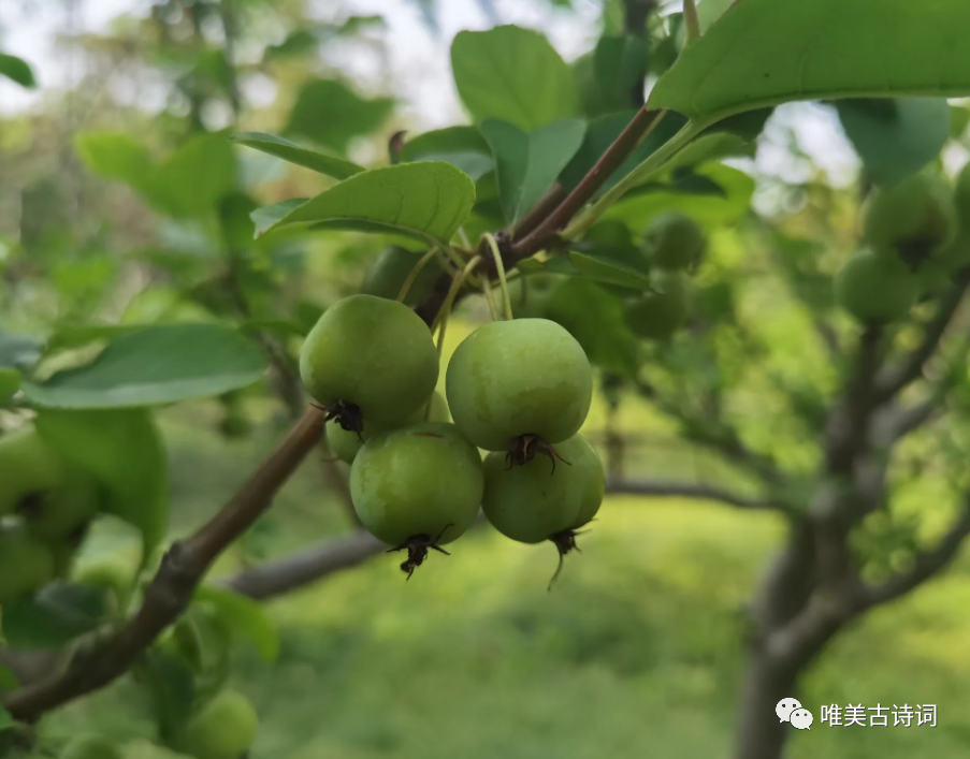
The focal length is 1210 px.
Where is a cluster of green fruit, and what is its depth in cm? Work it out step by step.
Position in the image: (439, 453)
Opposite edges: (300, 356), (603, 492)
Apparent size = √((603 - 300)² + (492 - 356)²) = 332 px
Physical size ≈ 5.6 cm
Depth = focal length × physical size / apparent size = 1210 × 5.6 / 332 = 20.4 cm
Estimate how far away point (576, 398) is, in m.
0.198
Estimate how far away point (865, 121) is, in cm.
24.0
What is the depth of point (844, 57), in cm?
19.2
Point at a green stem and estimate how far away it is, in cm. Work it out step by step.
Position in the image: (634, 178)
Opposite edges: (563, 237), (705, 123)
Apparent size = √((705 - 563)² + (237 - 123)²) = 182 px
Physical size ≈ 3.2 cm
Depth = focal length × physical size / apparent size = 1210 × 3.2 / 182 = 21.3 cm
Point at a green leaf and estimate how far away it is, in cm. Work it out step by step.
Position in the image: (155, 369)
Opposite edges: (26, 393), (258, 350)
Apparent size = √((258 - 26)² + (393 - 350)²) = 236 px
Physical size ≈ 4.8 cm
Depth = focal length × physical size / apparent size = 1210 × 4.8 / 236 = 24.6 cm
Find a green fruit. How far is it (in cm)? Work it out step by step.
Position in the image: (519, 383)
Opposite edges: (447, 394), (592, 373)
Apparent size = √((592 - 447)² + (394 - 373)²) = 147 px
Physical size ≈ 2.4 cm
Depth = focal length × physical size / apparent size = 1210 × 2.4 / 147 = 19.8 cm
